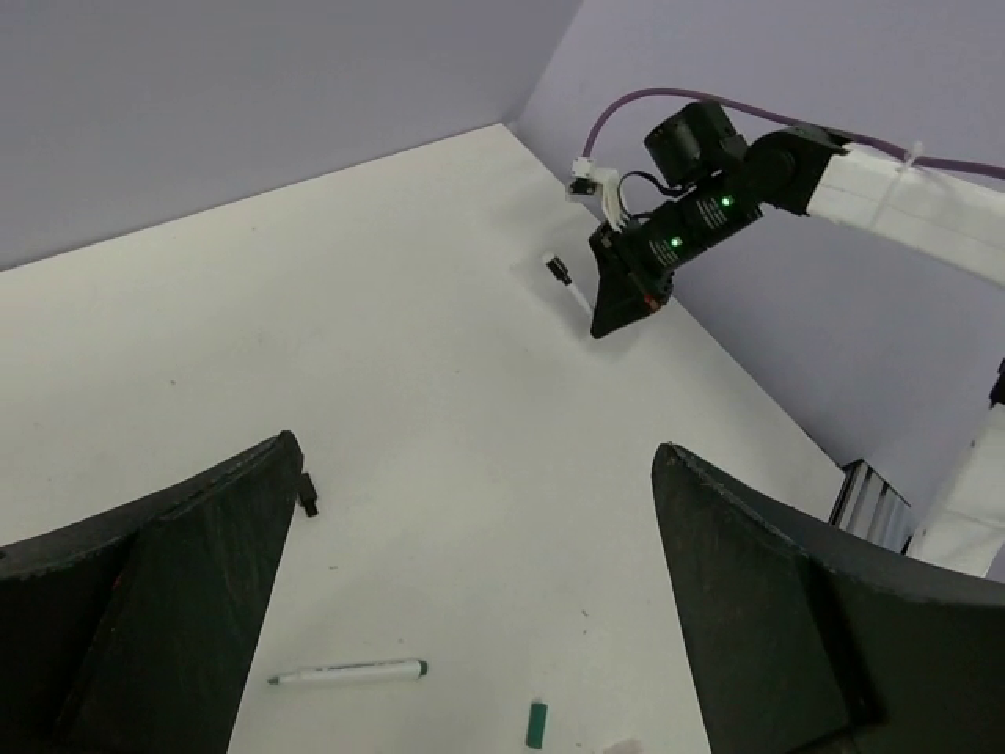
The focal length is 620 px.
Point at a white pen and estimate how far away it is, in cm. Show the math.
Location: (396, 668)
Endpoints: (269, 680), (427, 668)
Apparent size = sqrt((427 - 269)^2 + (680 - 668)^2) = 158 px
Physical size: about 11.1 cm
Depth = focal length * physical size / apparent size = 620 * 11.1 / 158 = 43.6 cm
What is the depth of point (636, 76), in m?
0.80
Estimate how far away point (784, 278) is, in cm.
81.3
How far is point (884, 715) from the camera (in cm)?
6.2
